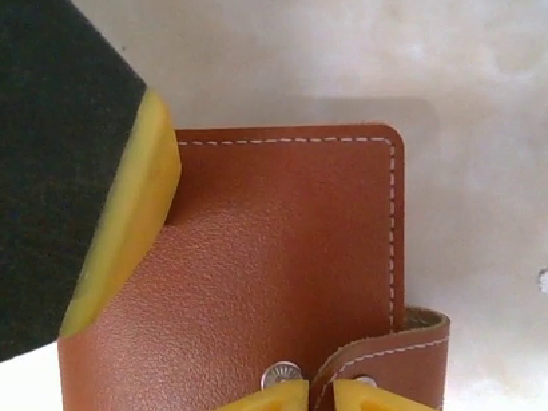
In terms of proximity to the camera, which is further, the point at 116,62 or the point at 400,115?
the point at 400,115

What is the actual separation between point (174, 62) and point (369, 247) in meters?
0.06

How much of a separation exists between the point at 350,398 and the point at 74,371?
0.06m

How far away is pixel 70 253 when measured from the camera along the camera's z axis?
6.8 cm

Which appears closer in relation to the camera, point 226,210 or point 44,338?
point 44,338

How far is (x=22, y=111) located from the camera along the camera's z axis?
0.190ft

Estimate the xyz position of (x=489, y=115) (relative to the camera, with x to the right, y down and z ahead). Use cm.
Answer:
(5.0, -2.1, 11.8)

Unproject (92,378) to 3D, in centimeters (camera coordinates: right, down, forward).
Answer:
(-3.6, 3.5, 10.9)

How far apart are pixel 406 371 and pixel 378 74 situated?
65mm

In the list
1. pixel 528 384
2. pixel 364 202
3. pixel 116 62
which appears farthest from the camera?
pixel 528 384

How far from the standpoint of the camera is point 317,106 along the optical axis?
12.0 cm

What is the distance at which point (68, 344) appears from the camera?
4.37 inches

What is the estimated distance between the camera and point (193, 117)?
0.401ft

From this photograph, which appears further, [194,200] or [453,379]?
[453,379]

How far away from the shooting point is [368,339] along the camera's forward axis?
0.322ft

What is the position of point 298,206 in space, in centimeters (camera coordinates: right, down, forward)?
(0.5, 0.0, 10.4)

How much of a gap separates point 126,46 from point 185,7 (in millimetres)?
16

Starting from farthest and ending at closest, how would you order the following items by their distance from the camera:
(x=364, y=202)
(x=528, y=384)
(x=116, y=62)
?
1. (x=528, y=384)
2. (x=364, y=202)
3. (x=116, y=62)

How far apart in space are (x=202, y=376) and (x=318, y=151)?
50 millimetres

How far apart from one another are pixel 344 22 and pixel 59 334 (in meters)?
0.09

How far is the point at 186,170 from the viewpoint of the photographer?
0.349 feet

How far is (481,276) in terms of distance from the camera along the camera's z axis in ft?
0.40

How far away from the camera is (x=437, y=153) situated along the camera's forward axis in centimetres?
12.0
